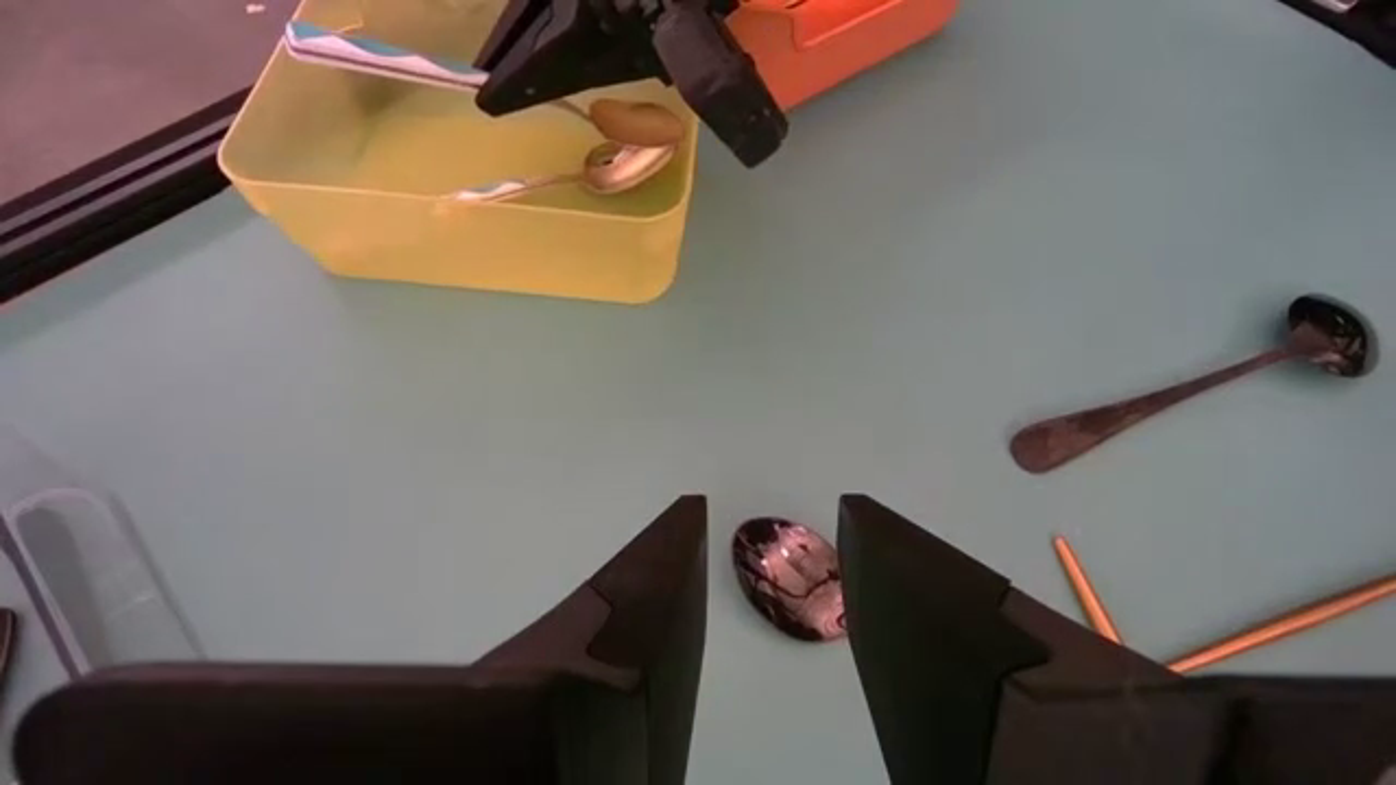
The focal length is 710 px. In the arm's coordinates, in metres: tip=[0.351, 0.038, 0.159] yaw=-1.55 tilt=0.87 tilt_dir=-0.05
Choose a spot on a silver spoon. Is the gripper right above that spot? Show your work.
Silver spoon: pixel (790, 578)
Going straight down, the gripper lands at: (697, 679)
Offset right in the image: about 0.032 m
Offset up in the image: about 0.032 m
Image right, in the arm's axes = (cos(yaw), sin(yaw)) = (cos(-1.55), sin(-1.55)) = (0.021, -1.000)
Image up, in the arm's axes = (-sin(yaw), cos(yaw)) = (1.000, 0.021)
Move = offset right * image right + offset up * image up = 0.032 * (0.021, -1.000) + 0.032 * (1.000, 0.021) = (0.033, -0.031) m
Target = tip + move = (0.351, 0.038) + (0.033, -0.031) = (0.384, 0.007) m
Distance to move = sqrt(0.033^2 + (-0.031)^2) = 0.045 m
Lined up (within 0.02 m)? 0.045 >= 0.02, so no
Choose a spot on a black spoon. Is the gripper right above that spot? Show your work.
Black spoon: pixel (1192, 393)
Going straight down, the gripper lands at: (697, 679)
Offset right in the image: about 0.220 m
Offset up in the image: about 0.120 m
Image right, in the arm's axes = (cos(yaw), sin(yaw)) = (cos(-1.55), sin(-1.55)) = (0.021, -1.000)
Image up, in the arm's axes = (-sin(yaw), cos(yaw)) = (1.000, 0.021)
Move = offset right * image right + offset up * image up = 0.220 * (0.021, -1.000) + 0.120 * (1.000, 0.021) = (0.125, -0.217) m
Target = tip + move = (0.351, 0.038) + (0.125, -0.217) = (0.476, -0.179) m
Distance to move = sqrt(0.125^2 + (-0.217)^2) = 0.250 m
Lined up (within 0.02 m)? 0.250 >= 0.02, so no
